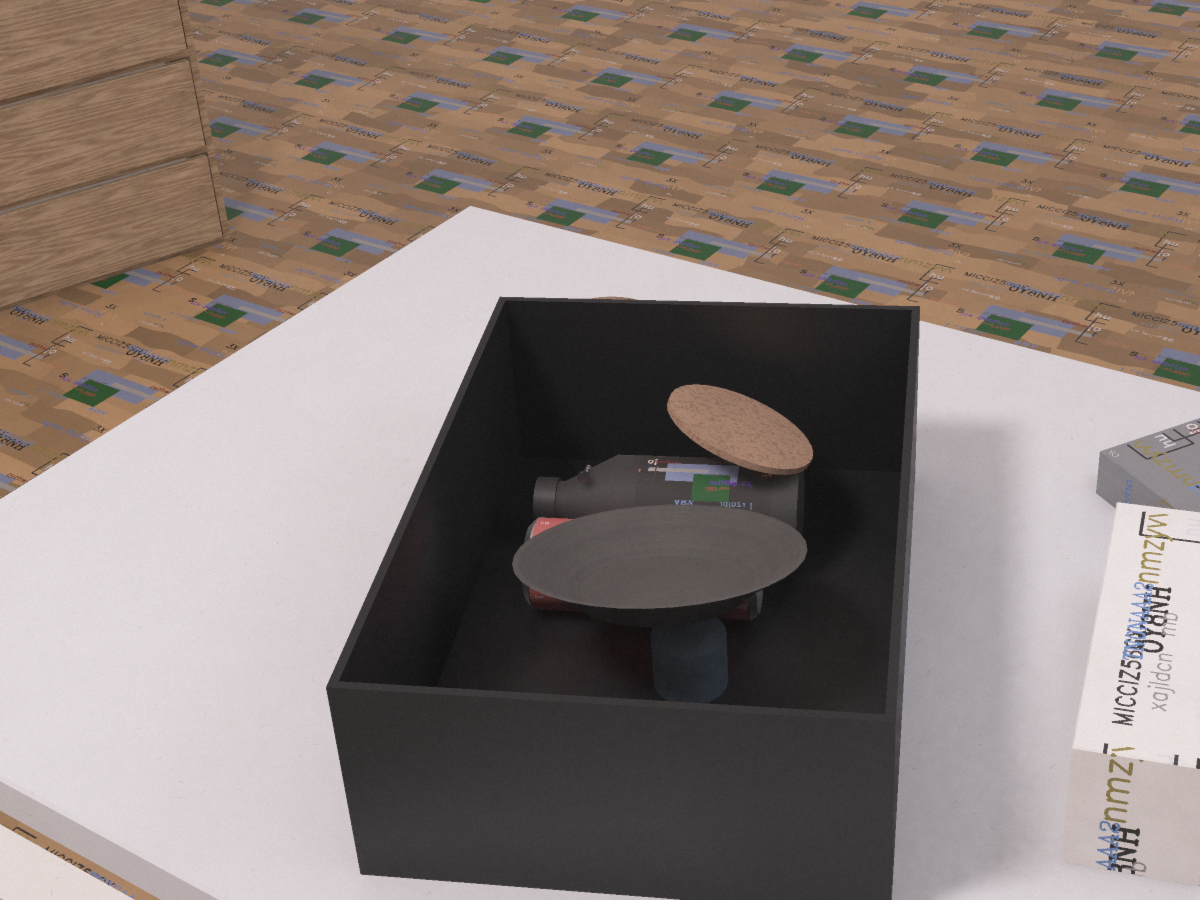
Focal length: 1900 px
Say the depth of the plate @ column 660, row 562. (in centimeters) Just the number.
105
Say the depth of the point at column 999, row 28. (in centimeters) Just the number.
356
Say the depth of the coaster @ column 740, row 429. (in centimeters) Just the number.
111
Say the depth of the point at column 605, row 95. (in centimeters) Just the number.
341
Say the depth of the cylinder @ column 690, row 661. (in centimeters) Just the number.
101
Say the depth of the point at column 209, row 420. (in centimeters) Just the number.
132
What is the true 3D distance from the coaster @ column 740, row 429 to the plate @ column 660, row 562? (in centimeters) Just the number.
11
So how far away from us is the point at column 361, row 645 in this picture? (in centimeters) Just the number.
91
